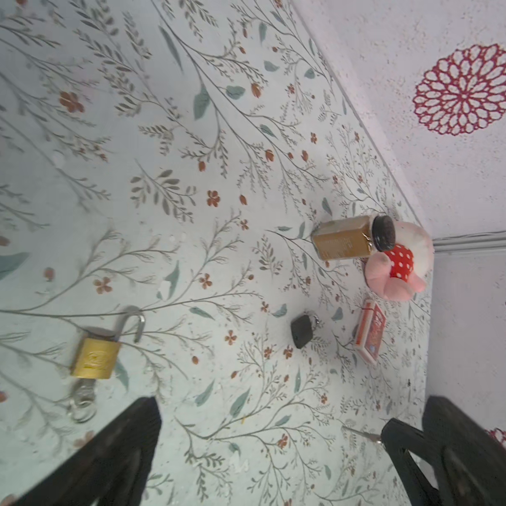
Would a rightward sideways sweep of the gripper, in the camera's view, be the direction that could clip the spice jar? yes
When packing items in order from the camera's right side to its left side, would the gripper be packed after the spice jar? yes
Should a person facing the camera turn right to look at the pink plush toy? no
